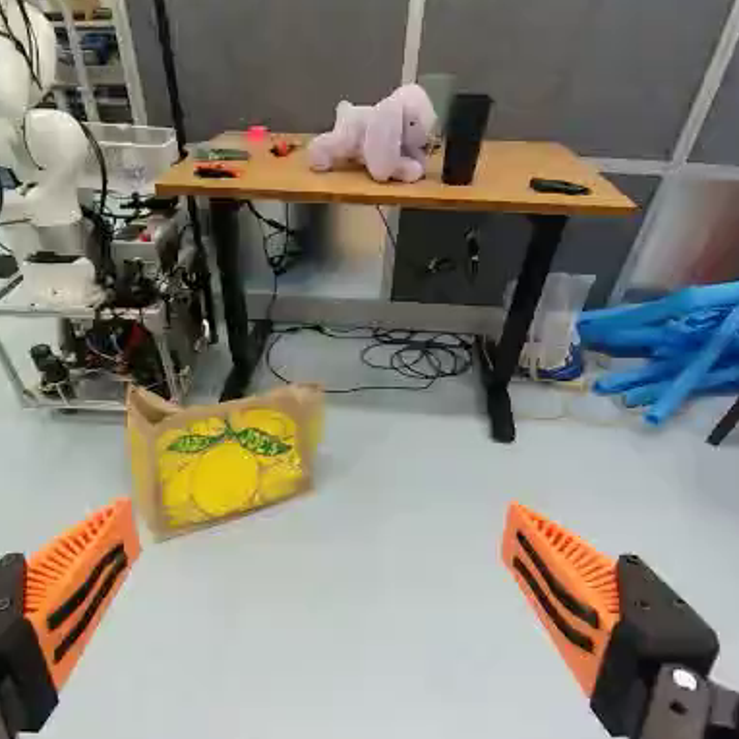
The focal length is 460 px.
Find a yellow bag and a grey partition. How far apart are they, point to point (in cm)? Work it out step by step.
Yellow bag: at (235, 474), depth ~ 117.4 cm
Grey partition: at (573, 49), depth ~ 127.6 cm
Difference across the image ~ 150.5 cm
Depth difference = 127.6 - 117.4 = 10.2 cm
Total distance = sqrt(difference across the image**2 + depth difference**2) = sqrt(150.5**2 + 10.2**2) = 150.8 cm
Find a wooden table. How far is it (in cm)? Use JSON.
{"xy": [515, 198], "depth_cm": 101.0}
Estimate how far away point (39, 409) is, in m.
1.54
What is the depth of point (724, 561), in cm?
111.5
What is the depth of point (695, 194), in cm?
145.2
